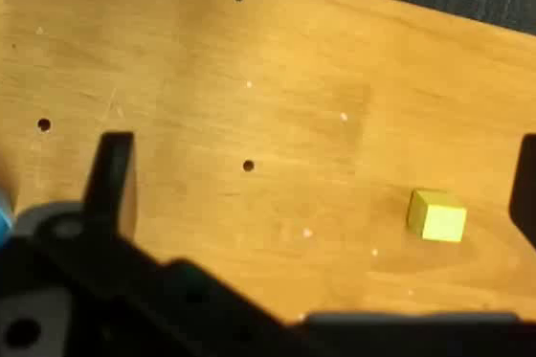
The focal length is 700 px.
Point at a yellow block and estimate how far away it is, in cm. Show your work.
Position in the image: (437, 211)
Opposite edges: (407, 211), (464, 219)
Size in the image = √((464 - 407)² + (219 - 211)²) = 58 px
Physical size ≈ 4.6 cm
Depth = focal length · physical size / size in the image = 700 · 4.6 / 58 = 55.5 cm
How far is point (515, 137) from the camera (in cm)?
59.3
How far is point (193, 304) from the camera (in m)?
0.089
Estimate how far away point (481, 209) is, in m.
0.596
